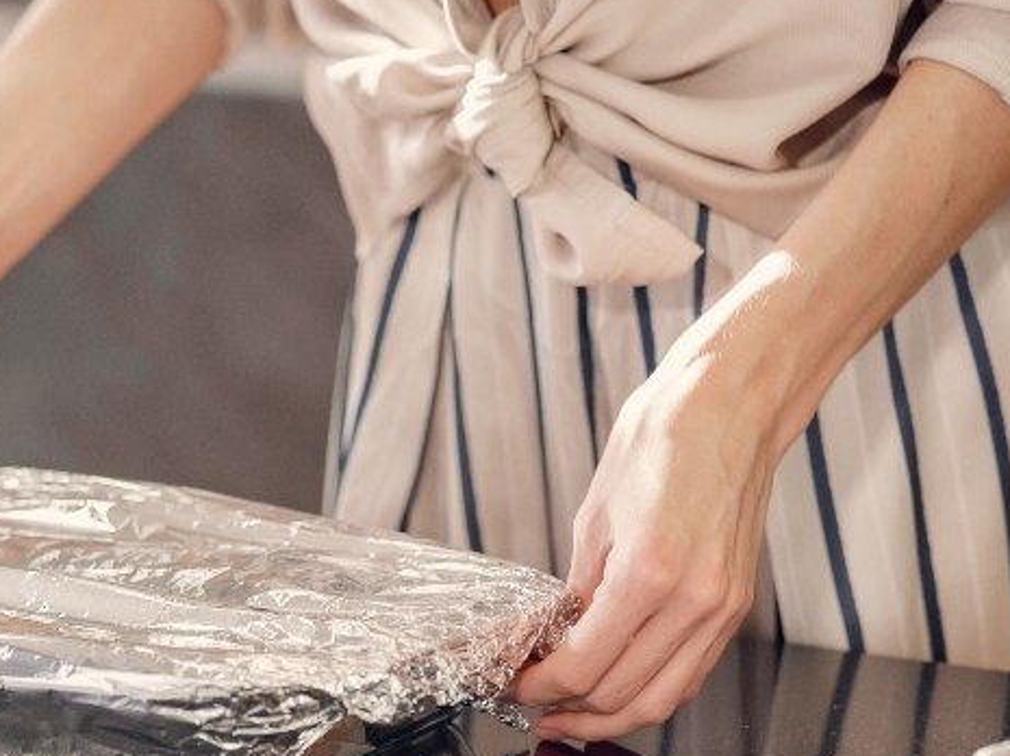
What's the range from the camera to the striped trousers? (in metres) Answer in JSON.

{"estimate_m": 1.72}

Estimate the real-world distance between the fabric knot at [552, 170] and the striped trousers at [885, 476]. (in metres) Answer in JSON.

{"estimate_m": 0.20}

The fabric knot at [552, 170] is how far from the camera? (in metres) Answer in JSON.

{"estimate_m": 1.71}

